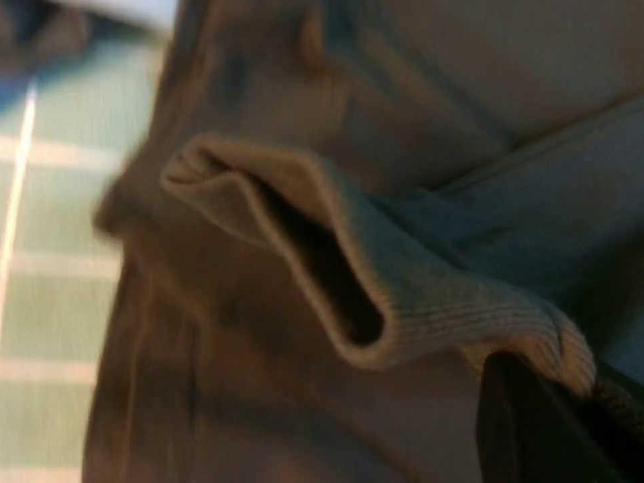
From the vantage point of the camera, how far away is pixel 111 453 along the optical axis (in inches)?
8.00

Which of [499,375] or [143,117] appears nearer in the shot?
[499,375]

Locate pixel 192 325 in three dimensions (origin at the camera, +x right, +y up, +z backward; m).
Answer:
(-0.046, -0.030, -0.213)

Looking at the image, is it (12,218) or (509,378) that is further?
(12,218)

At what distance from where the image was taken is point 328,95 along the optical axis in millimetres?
218

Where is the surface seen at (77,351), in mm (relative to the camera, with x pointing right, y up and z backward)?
(-84, -38, -207)

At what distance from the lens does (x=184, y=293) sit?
21.3 centimetres

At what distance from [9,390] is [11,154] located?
0.259 feet

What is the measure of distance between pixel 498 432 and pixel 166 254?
141 mm

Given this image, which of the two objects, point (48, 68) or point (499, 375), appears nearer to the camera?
point (499, 375)

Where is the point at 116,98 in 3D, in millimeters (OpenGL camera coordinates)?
(-71, 50, -209)

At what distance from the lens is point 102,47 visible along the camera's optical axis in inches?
8.18

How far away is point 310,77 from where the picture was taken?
219 millimetres

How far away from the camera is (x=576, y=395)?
0.102 m

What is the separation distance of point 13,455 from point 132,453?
1.57 inches

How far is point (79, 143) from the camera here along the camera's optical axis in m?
0.206

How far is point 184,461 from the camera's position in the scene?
0.686 feet

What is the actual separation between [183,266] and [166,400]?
0.154 ft

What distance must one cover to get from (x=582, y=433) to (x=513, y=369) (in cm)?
1.6

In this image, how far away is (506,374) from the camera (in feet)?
0.347

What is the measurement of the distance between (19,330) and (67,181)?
5.3cm
